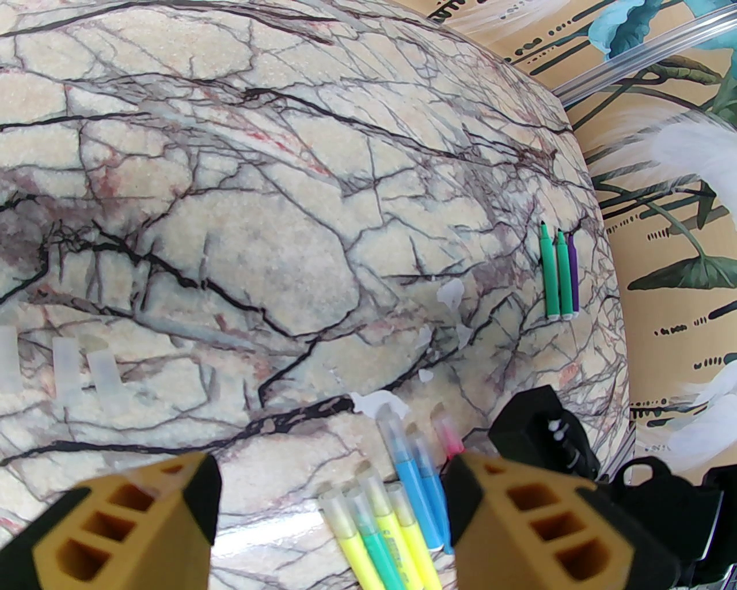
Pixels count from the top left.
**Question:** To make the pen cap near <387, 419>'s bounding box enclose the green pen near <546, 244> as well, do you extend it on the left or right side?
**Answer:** right

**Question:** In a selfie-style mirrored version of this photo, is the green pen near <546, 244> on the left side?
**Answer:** yes

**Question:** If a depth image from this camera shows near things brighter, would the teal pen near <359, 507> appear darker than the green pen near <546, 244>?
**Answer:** no

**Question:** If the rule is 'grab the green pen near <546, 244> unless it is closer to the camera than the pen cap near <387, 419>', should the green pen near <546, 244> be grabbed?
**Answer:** yes

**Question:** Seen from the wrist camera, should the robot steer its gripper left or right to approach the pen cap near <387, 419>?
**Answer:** right

